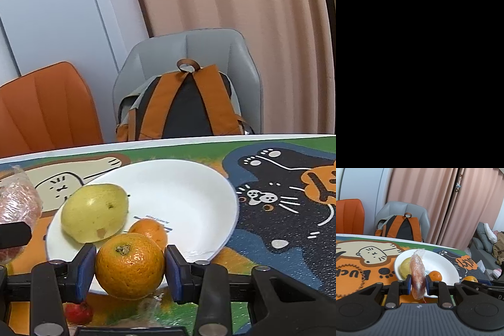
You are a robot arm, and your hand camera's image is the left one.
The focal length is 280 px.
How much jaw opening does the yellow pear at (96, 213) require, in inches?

2.9 in

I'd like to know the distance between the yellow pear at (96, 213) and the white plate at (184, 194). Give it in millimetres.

111 mm

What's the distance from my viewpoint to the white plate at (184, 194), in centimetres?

33.3 cm

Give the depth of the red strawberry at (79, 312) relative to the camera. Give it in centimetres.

22.7 cm

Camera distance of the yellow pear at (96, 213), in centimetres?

28.6 cm

